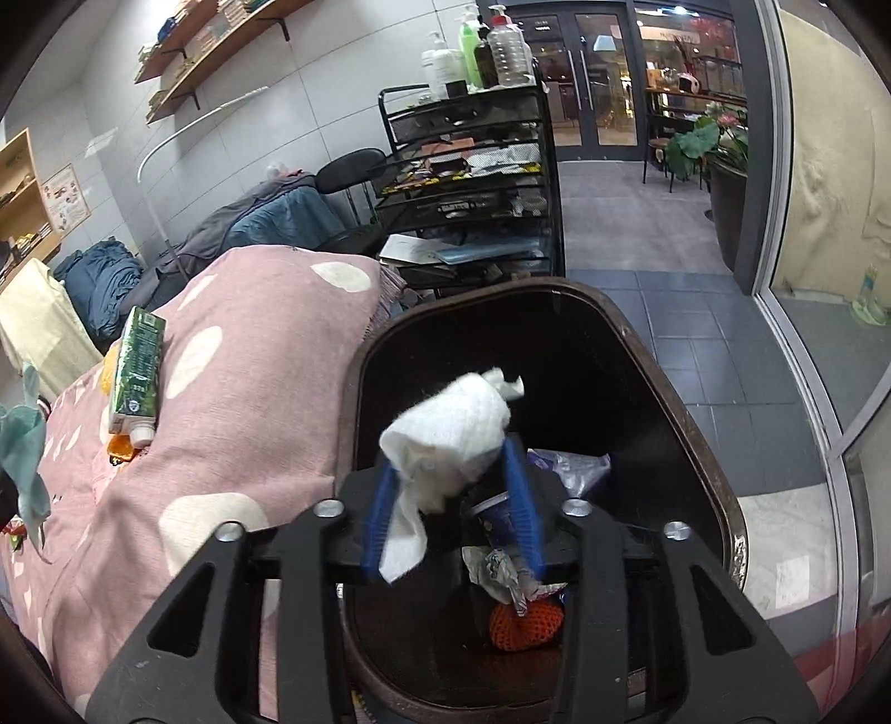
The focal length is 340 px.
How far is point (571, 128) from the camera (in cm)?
321.1
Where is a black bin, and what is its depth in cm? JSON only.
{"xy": [598, 395], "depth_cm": 27.6}
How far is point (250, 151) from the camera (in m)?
1.191
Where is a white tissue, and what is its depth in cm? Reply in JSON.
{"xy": [446, 441], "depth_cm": 10.5}
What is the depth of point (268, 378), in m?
0.205
